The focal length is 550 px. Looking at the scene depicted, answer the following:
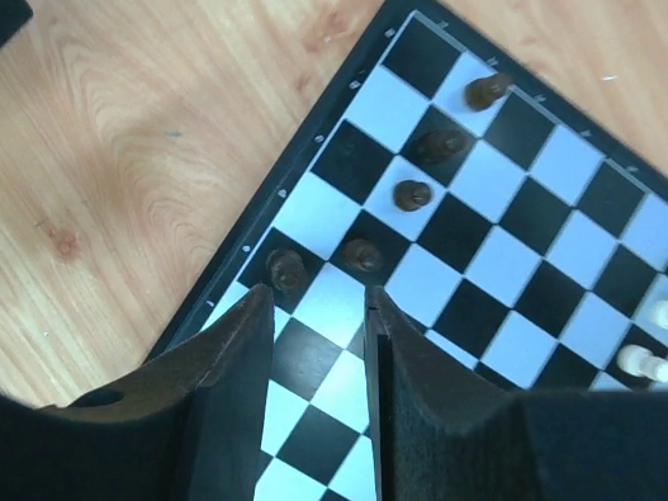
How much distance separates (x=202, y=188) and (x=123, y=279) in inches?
2.34

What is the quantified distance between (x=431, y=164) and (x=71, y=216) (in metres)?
0.179

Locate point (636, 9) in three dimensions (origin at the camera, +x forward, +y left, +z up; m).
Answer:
(0.300, -0.172, 0.137)

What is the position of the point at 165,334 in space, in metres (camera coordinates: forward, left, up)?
(0.262, 0.080, -0.040)

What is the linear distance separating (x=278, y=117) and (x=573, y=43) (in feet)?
0.557

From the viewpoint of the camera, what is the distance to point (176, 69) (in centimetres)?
26.7

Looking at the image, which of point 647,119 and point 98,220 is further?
point 647,119

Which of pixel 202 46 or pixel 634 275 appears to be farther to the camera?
pixel 634 275

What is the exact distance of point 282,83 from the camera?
27.5 cm

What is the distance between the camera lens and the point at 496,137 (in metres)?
0.276

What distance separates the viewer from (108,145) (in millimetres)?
265

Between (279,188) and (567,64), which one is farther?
(567,64)

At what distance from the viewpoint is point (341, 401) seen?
275 mm

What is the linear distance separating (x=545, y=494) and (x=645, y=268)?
1.009 ft

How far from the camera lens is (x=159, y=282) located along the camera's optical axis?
0.898 feet

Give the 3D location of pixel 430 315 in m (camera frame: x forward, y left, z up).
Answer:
(0.278, -0.049, -0.033)

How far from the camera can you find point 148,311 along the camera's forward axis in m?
0.274

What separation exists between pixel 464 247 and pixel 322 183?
0.080 meters

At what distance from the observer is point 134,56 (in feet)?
0.863

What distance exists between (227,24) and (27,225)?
5.44 inches

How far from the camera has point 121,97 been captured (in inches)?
10.39
